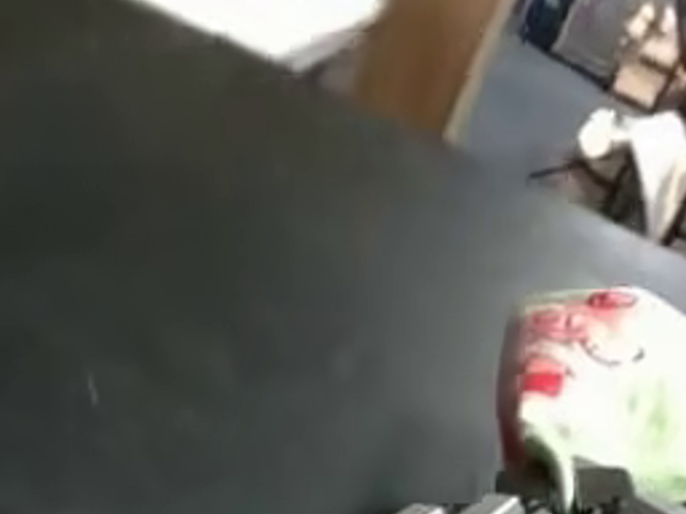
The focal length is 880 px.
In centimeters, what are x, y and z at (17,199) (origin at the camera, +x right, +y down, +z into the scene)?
(-11.0, -2.0, 33.6)

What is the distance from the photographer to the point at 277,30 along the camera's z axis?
28.54 inches

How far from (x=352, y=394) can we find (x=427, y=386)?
0.112 feet

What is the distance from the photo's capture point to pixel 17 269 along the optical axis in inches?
11.79

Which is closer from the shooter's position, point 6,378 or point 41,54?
point 6,378

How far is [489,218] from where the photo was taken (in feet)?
1.614

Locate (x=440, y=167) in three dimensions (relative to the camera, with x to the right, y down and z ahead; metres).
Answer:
(0.061, -0.055, 0.538)

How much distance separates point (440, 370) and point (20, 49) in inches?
10.45

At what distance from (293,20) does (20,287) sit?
20.42 inches

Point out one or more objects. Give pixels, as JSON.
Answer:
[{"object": "fabric there", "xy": [566, 493]}]

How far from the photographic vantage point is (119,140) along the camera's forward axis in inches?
16.12

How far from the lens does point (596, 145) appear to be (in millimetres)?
3692

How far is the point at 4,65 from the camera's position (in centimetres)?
43.6

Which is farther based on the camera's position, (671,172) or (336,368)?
(671,172)

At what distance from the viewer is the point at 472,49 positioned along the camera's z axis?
0.997 m

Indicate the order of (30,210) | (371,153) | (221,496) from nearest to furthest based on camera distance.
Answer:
(221,496) < (30,210) < (371,153)

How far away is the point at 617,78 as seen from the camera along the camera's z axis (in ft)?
18.926

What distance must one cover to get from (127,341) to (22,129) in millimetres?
140
